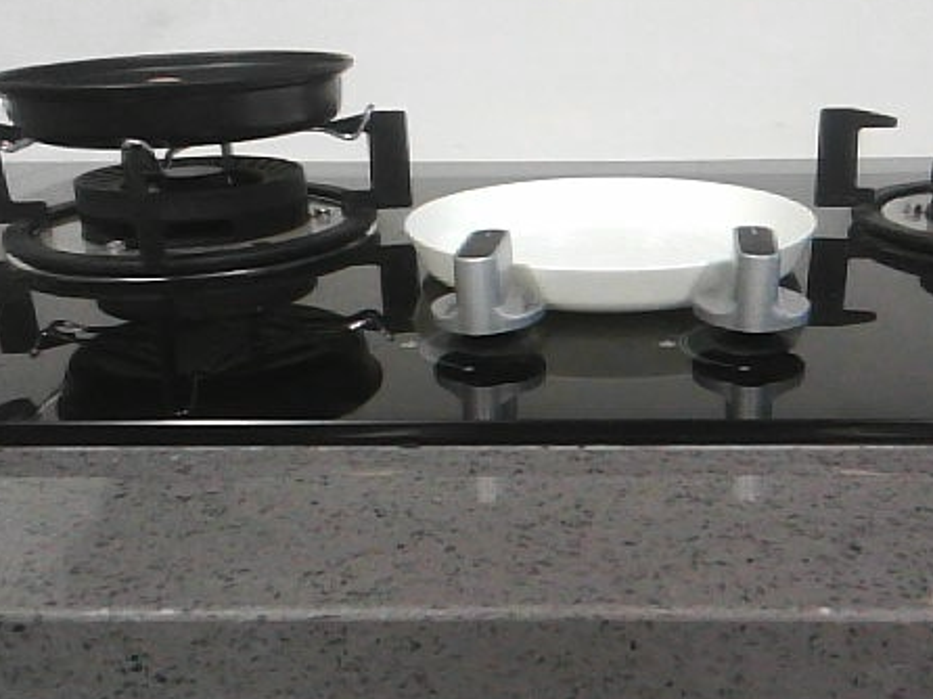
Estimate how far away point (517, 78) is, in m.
0.768
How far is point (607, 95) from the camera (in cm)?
77.0
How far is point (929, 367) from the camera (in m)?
0.843
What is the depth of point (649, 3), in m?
0.747
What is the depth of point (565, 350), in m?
0.400
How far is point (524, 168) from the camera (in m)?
0.789
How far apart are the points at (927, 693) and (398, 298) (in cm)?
39.0
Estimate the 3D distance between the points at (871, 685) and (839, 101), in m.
0.621
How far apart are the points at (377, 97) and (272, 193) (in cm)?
30.7
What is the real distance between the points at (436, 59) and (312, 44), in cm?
9.2
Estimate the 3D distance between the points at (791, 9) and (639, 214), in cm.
30.3
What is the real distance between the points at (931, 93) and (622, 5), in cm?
23.9
